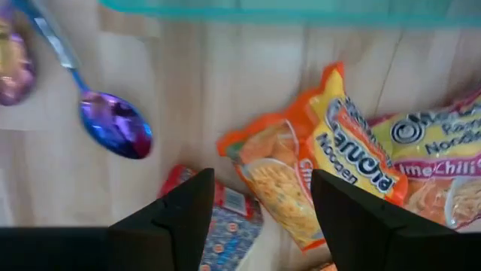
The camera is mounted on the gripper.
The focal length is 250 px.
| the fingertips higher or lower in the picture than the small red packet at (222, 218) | Higher. |
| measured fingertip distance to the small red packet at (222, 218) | 8.8 cm. |
